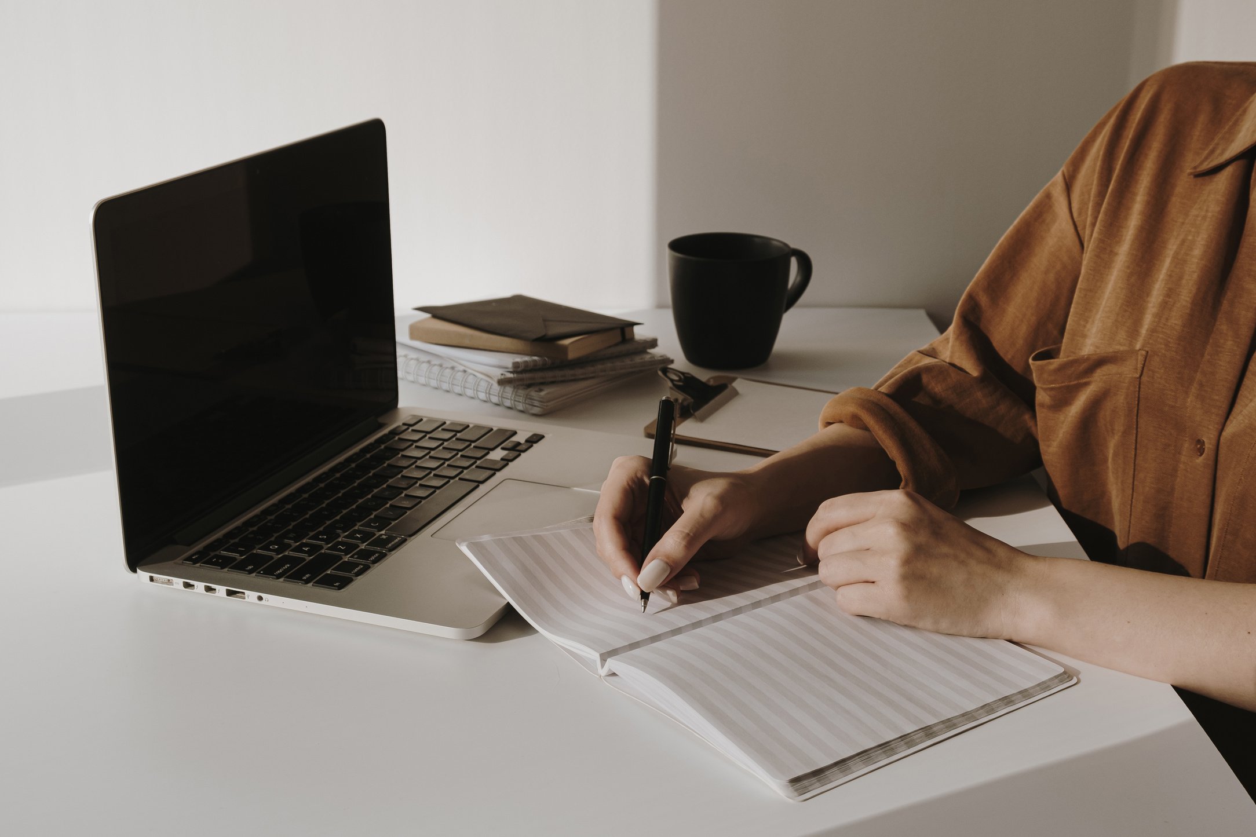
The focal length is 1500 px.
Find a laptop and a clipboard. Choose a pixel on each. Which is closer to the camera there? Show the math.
Laptop: pixel (304, 402), depth ≈ 95.7 cm
Clipboard: pixel (742, 412), depth ≈ 112.1 cm
Compare the depths: 95.7 < 112.1
Closer to the camera: laptop
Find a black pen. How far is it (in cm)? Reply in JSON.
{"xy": [658, 483], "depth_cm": 83.2}
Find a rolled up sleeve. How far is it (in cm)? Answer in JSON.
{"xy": [978, 363], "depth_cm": 97.0}
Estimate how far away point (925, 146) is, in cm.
144.3
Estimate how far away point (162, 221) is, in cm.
81.9
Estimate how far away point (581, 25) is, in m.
1.426
